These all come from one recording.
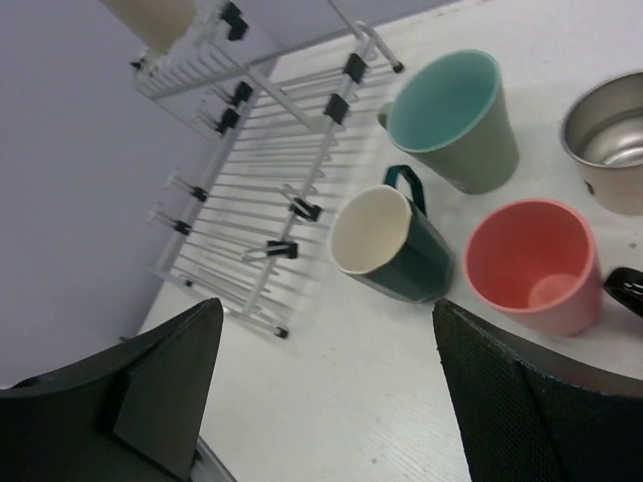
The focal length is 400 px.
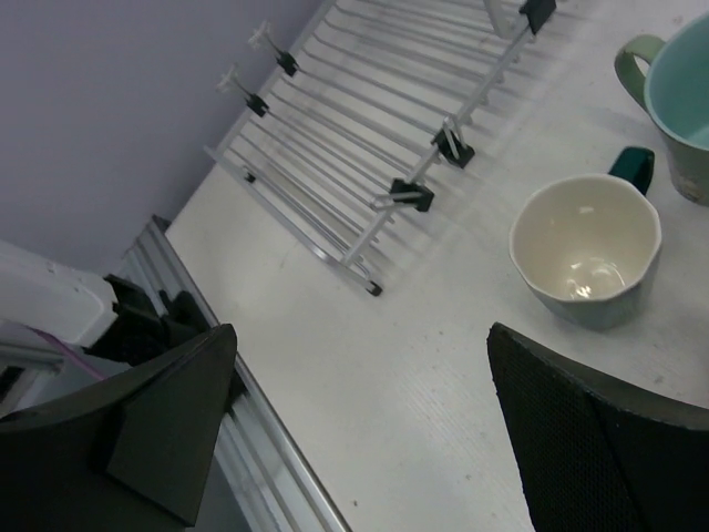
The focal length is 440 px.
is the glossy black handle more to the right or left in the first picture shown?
right
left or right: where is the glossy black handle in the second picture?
right
